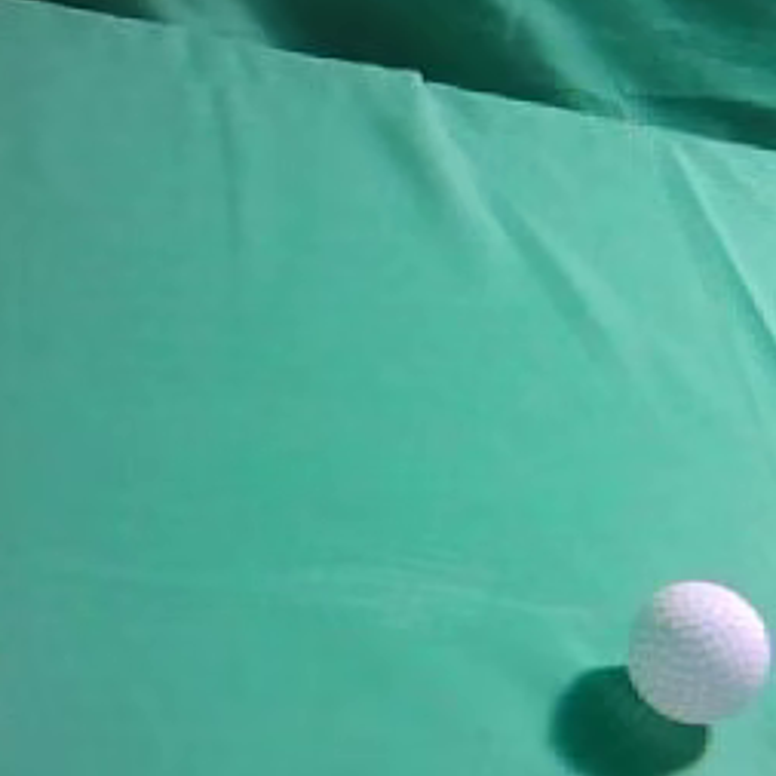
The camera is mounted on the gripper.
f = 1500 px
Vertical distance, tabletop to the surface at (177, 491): 0.00 metres
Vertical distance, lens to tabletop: 0.29 metres
